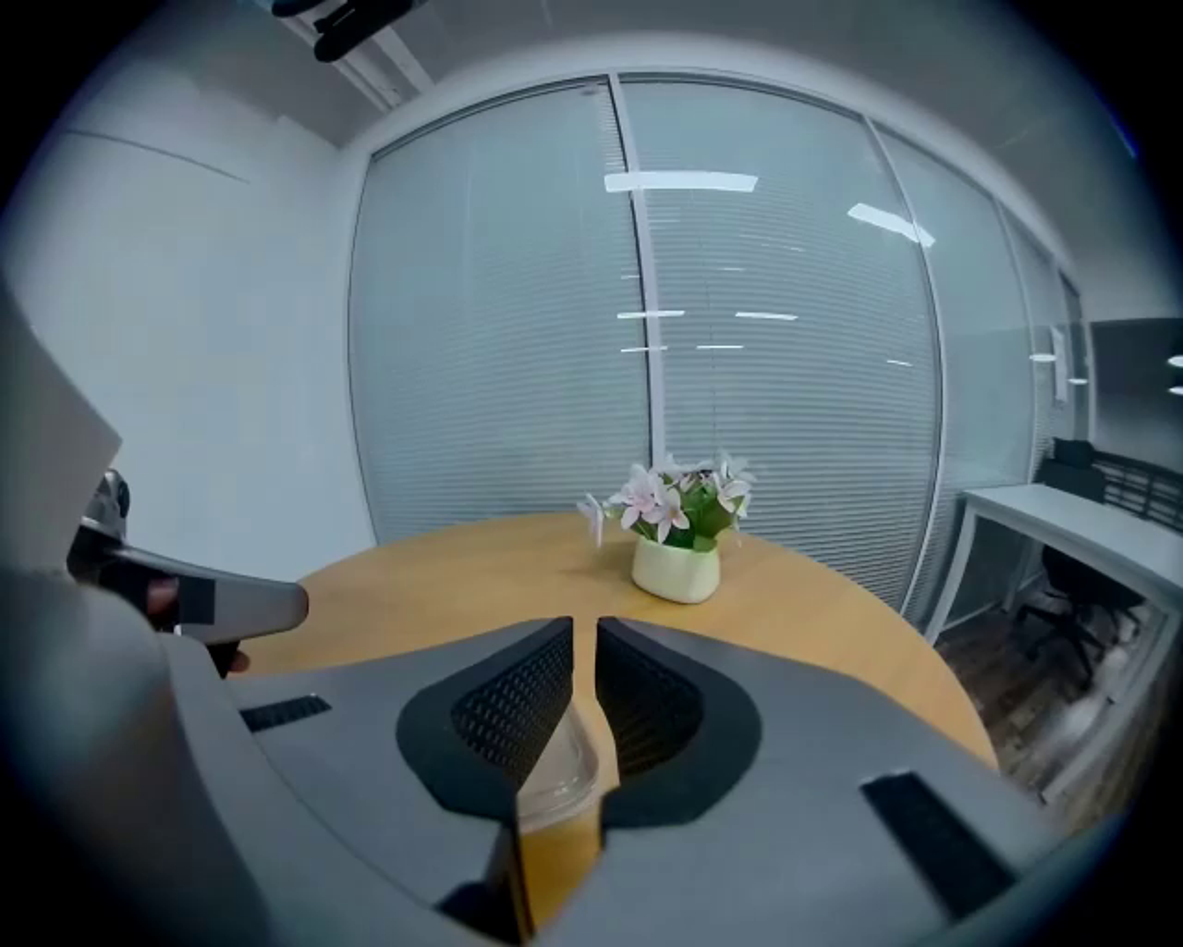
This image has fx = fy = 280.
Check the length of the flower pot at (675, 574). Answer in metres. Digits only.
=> 0.121
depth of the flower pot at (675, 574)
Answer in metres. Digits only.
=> 0.338
